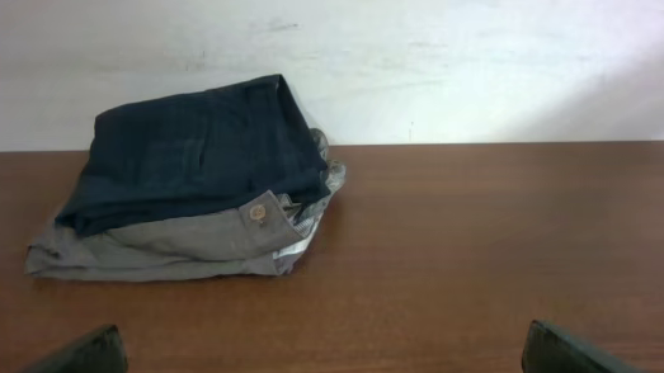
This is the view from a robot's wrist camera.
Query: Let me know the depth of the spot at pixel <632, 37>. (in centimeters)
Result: 57 cm
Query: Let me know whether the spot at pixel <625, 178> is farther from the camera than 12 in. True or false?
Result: True
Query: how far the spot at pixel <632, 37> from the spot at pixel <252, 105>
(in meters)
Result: 0.52 m
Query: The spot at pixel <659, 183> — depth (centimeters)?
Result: 52 cm
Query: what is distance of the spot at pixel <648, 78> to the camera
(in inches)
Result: 23 in
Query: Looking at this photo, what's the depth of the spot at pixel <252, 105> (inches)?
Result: 20 in
